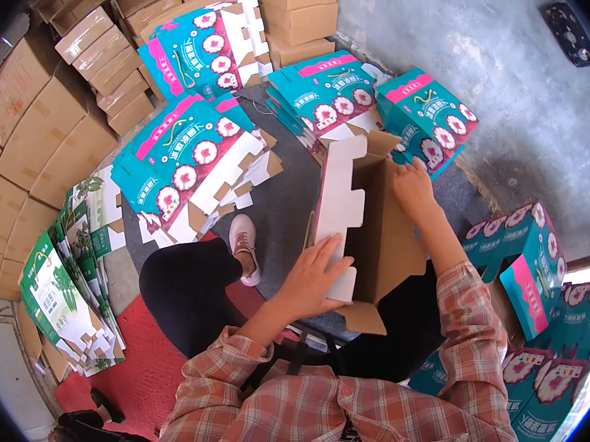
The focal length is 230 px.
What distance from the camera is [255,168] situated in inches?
32.35

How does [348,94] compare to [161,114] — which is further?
[348,94]

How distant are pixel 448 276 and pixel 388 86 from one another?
2.397ft

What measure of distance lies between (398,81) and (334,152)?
583mm

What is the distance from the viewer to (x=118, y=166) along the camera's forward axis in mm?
698

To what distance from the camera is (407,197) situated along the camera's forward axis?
0.351 metres

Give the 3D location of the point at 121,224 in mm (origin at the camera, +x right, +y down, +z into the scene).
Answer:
(-793, 18, 816)

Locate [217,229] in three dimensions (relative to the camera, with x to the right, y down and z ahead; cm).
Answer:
(-29.1, 3.1, 82.6)

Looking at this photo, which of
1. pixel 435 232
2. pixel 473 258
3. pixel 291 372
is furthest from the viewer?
pixel 473 258

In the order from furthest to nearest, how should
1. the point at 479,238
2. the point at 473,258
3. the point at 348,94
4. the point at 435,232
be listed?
the point at 348,94, the point at 479,238, the point at 473,258, the point at 435,232

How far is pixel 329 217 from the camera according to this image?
0.424 metres

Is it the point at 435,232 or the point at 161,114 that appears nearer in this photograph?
the point at 435,232

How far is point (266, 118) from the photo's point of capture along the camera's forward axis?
0.965 meters

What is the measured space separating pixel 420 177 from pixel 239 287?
24.35 inches

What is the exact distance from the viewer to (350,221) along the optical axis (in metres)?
0.390

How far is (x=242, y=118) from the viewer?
84.7 centimetres

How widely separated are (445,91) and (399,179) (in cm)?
75.5

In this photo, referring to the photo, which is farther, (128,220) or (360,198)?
(128,220)

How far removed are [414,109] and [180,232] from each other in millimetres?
933

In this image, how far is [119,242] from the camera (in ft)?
2.537

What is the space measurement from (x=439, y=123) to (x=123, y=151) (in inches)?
49.10

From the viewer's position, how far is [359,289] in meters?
0.452

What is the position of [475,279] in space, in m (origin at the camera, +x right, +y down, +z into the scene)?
(0.262, 0.086, 0.245)
